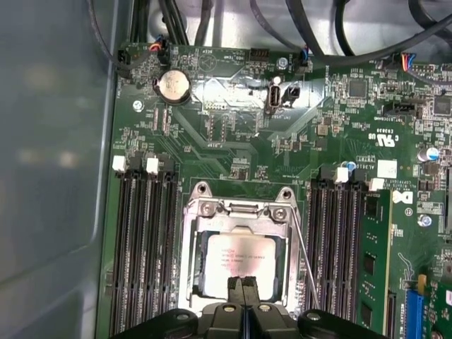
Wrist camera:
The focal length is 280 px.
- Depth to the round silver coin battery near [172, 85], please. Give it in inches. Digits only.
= 7.2
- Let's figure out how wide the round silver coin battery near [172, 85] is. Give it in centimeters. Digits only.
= 2.2
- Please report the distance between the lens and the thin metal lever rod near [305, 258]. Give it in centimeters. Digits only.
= 18.1
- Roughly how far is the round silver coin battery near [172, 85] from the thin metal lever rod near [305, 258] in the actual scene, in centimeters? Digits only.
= 14.2
